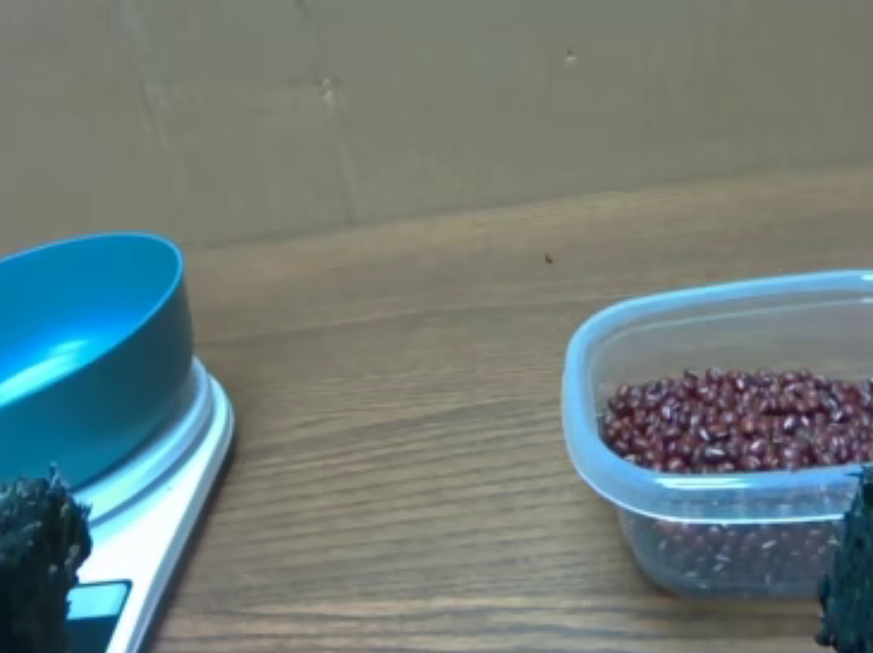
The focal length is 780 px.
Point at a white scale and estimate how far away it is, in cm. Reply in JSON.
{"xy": [149, 493], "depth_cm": 35.2}
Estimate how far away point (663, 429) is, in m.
0.300
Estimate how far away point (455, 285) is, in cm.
53.0
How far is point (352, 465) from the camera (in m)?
0.384
